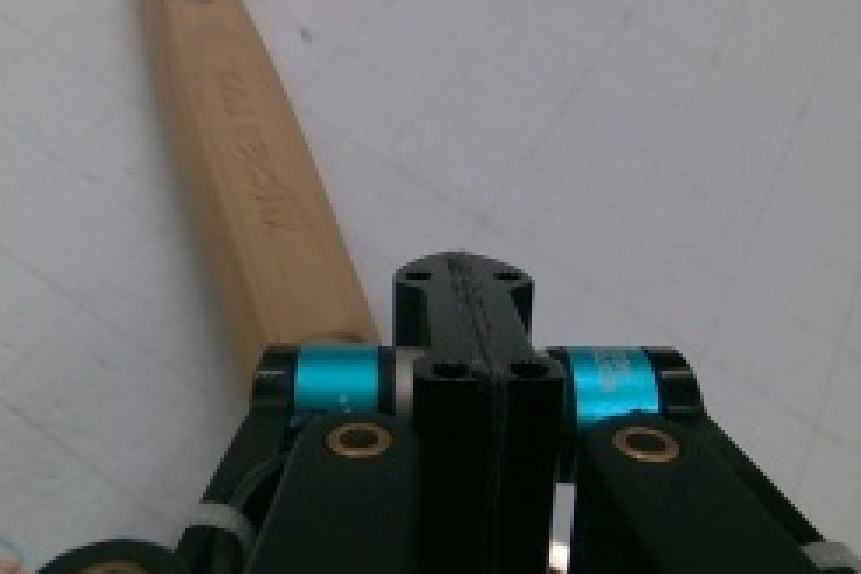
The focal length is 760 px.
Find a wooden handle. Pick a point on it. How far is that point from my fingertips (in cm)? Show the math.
Where the fingertips would meet: at (451, 326), depth ≈ 11.2 cm
Wooden handle: at (292, 295), depth ≈ 11.1 cm
Ahead = object depth - fingertip depth = 11.1 - 11.2 = -0.1 cm
Right of the fingertips ≈ -2.3 cm
Down from the fingertips ≈ -0.5 cm
Straight-line distance = √(ahead² + right² + down²) = √((-0.1)² + (-2.3)² + (-0.5)²) = 2.4 cm
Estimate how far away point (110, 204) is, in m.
0.134
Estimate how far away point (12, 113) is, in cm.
14.1
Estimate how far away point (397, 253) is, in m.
0.140
